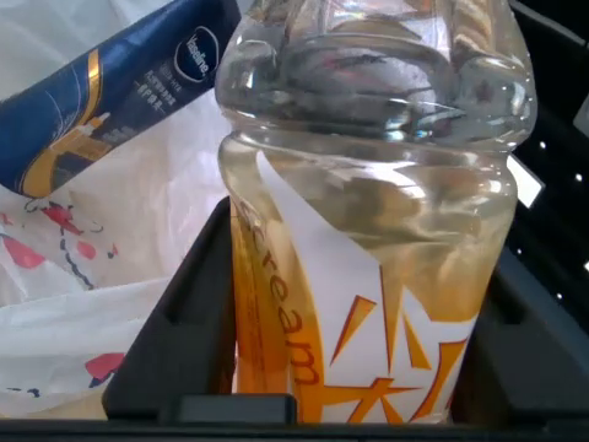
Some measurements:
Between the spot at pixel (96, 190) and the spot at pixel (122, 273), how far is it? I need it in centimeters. About 7.6 centimeters apart.
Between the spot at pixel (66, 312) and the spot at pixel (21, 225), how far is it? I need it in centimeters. About 13.1 centimeters apart.
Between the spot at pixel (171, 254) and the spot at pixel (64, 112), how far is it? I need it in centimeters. About 14.1 centimeters apart.
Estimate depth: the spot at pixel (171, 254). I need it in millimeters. The spot at pixel (171, 254) sits about 335 millimeters away.
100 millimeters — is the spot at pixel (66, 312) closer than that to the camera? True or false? false
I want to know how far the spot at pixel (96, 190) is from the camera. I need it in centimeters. Somewhere near 34.6 centimeters.
